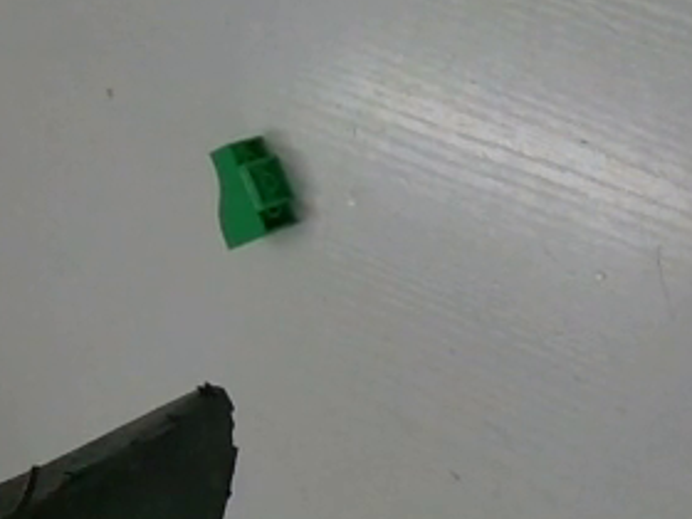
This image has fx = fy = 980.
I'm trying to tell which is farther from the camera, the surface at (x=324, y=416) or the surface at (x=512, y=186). surface at (x=324, y=416)
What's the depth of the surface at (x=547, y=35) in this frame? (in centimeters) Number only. 26.2
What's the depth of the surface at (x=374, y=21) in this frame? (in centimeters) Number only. 29.5
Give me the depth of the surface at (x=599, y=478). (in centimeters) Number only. 29.3
